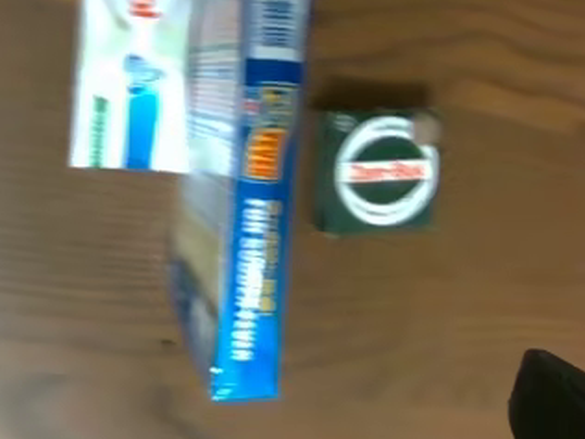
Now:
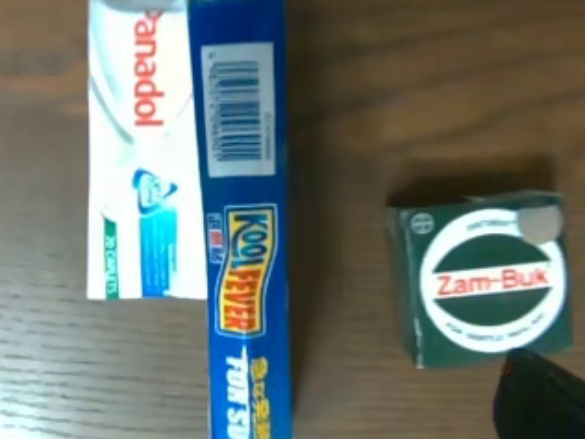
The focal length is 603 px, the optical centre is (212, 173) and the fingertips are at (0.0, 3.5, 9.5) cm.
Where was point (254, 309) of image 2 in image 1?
[276, 162]
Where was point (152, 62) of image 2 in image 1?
out of view
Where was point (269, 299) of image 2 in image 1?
[287, 156]
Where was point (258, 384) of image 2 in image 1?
[272, 219]
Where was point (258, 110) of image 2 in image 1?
[292, 9]
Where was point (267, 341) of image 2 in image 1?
[283, 188]
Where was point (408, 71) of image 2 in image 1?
[340, 1]
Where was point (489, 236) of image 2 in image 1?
[389, 137]
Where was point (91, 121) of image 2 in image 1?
[87, 5]
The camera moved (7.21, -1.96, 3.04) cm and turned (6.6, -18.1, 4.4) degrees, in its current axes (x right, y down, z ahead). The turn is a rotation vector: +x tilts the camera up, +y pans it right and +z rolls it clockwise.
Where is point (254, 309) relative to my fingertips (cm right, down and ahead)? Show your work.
Same point in image 1: (276, 162)
Lens distortion: small
With the camera's turn undone = (276, 162) rotated by (-6.6, 18.1, -4.4) degrees = (485, 221)
Shift in x = 485 - 254 = 231 px
Pixels from centre = 485 - 212 = 273 px
Depth = (focal length · move right - pixels from centre · move ahead) / shift = (603 · 7.21 - 273 · 3.04) / 231 = (4347.63 - 829.92) / 231 = 3517.71 / 231 = 15.2 cm
Right of the camera = (x - centre x) · depth / focal length = (254 - 212) · 15.2 / 603 = 1.1 cm
Down from the camera = (y - centre y) · depth / focal length = (309 - 173) · 15.2 / 603 = 3.4 cm
Offset = (right, down, depth) - fingertips = (1.1, 3.4, 15.2) - (0.0, 3.5, 9.5) = (1.1, -0.1, 5.7) cm
Between the fingers? no
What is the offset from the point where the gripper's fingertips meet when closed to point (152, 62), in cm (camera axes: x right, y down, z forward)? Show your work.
Same point in image 1: out of view, so can't triangulate
Estimated depth ≈ 22.7 cm
Right of the camera = (x - centre x) · depth / focal length = (152 - 212) · 22.7 / 603 = -2.3 cm
Down from the camera = (y - centre y) · depth / focal length = (62 - 173) · 22.7 / 603 = -4.2 cm
Offset = (right, down, depth) - fingertips = (-2.3, -4.2, 22.7) - (0.0, 3.5, 9.5) = (-2.3, -7.7, 13.2) cm
Between the fingers? no
